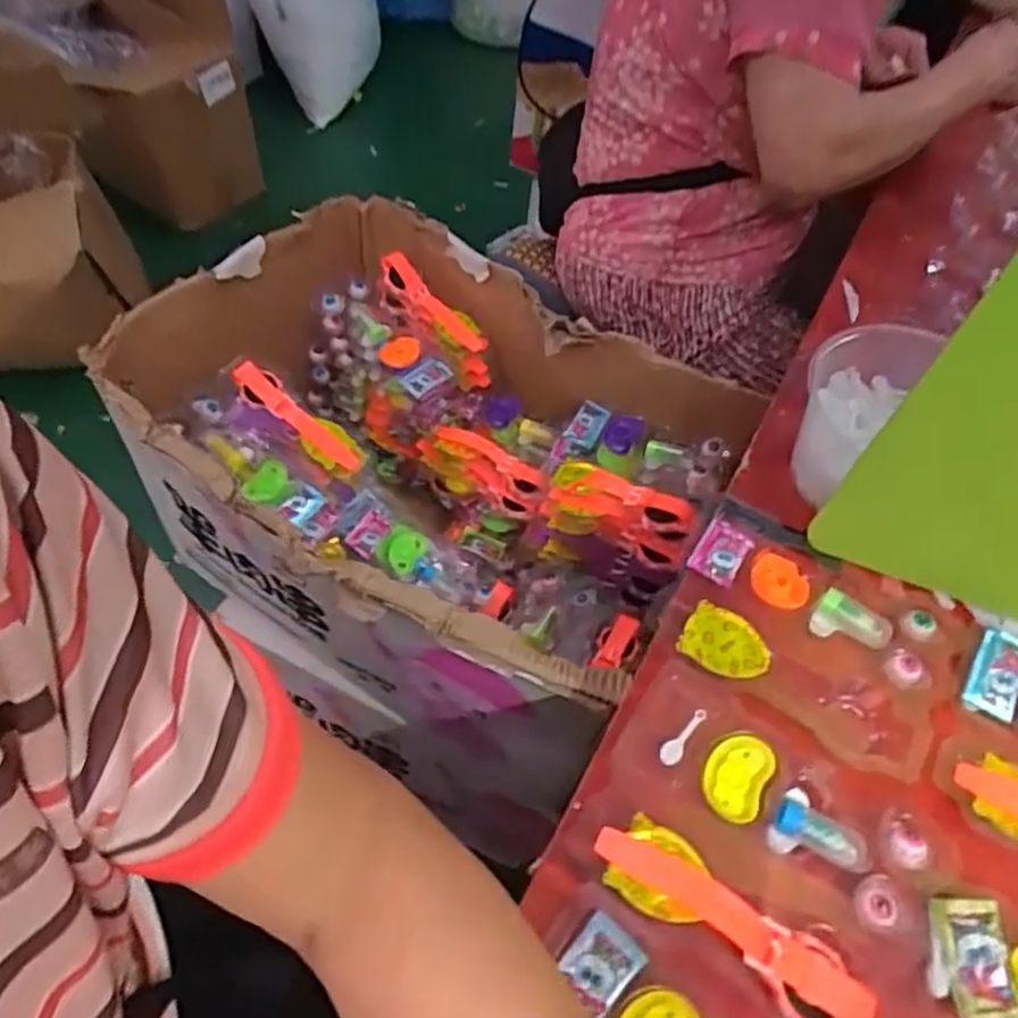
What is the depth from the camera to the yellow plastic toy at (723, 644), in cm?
45.1
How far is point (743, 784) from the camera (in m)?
0.41
